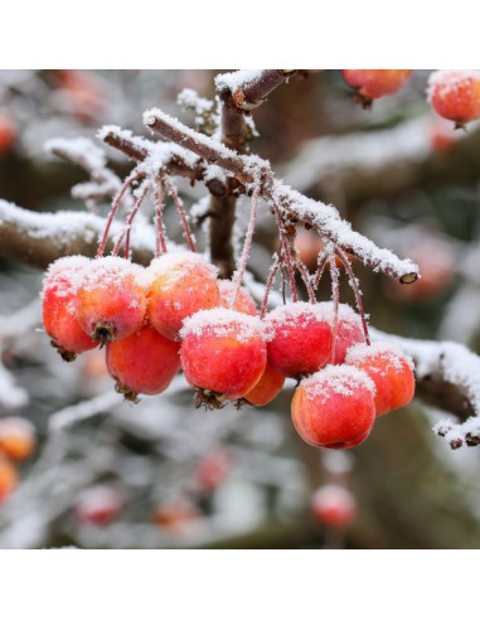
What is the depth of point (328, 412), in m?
0.58
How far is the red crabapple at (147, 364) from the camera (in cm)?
59.8
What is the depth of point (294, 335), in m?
0.58
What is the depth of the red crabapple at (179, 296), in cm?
58.5
